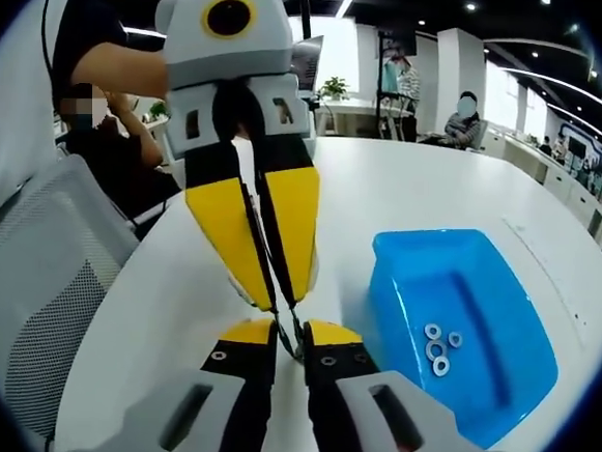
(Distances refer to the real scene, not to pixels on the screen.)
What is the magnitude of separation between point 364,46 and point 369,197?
440.3cm

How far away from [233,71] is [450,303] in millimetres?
243

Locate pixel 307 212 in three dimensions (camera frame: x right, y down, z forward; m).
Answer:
(0.002, -0.005, 0.076)

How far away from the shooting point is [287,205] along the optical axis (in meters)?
0.076

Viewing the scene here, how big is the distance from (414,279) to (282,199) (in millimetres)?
163

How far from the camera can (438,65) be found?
271.3cm

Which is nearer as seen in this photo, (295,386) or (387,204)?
(295,386)

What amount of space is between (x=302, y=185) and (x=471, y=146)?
2253mm

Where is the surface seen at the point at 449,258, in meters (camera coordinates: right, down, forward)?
(0.141, 0.032, 0.172)

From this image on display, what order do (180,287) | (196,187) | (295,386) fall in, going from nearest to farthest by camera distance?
(196,187) → (295,386) → (180,287)

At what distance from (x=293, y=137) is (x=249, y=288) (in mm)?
66

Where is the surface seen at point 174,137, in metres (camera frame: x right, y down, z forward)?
(-0.058, -0.041, 0.083)

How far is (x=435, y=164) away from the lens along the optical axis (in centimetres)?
46.2

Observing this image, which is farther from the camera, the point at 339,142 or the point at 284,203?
the point at 339,142

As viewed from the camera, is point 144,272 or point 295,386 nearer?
point 295,386

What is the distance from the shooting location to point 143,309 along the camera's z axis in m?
0.153

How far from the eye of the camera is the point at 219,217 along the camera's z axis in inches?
2.70

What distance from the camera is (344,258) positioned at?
8.39 inches

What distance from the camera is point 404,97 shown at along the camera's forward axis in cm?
144.0

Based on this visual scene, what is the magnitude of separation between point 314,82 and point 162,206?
0.636m

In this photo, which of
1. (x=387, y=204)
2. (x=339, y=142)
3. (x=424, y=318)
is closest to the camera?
(x=424, y=318)

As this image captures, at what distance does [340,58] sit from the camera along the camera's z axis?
316.5cm

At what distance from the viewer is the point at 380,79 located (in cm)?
139.1
